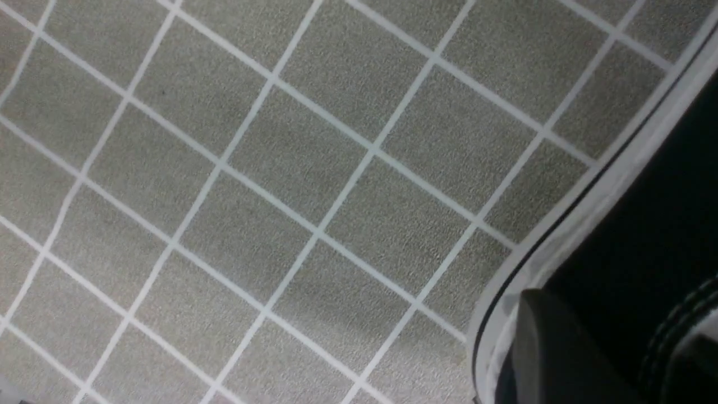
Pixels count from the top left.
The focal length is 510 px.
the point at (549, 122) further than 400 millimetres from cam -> Nope.
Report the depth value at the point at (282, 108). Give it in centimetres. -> 19.9 centimetres.
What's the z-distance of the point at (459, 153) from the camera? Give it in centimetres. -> 18.9 centimetres.
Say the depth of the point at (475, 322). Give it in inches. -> 7.7 inches.
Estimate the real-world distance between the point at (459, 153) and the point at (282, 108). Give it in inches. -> 2.8 inches.
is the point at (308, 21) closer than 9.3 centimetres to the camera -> Nope.
